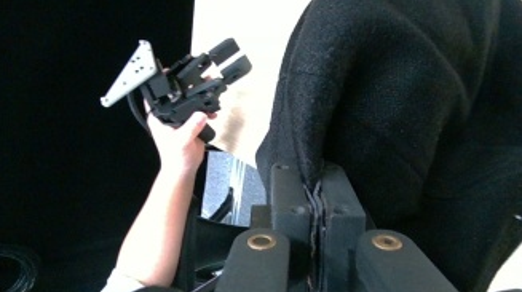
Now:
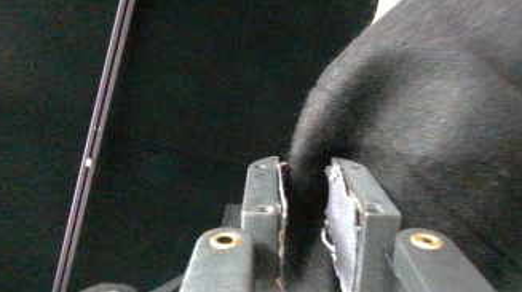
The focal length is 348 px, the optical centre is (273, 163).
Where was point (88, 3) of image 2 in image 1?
out of view
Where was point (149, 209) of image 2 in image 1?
[33, 132]
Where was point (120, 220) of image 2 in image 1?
[2, 150]
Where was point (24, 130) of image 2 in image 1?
out of view
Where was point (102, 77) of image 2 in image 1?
out of view
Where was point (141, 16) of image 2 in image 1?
out of view
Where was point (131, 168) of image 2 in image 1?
out of view
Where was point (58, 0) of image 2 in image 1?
out of view
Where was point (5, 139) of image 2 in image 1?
out of view
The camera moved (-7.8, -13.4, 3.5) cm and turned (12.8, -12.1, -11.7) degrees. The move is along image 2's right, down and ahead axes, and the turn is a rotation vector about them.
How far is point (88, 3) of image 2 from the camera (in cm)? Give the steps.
In image 1: out of view, so can't triangulate
Estimated depth ≈ 101.6 cm
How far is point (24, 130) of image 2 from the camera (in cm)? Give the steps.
In image 1: out of view, so can't triangulate
Estimated depth ≈ 105.2 cm
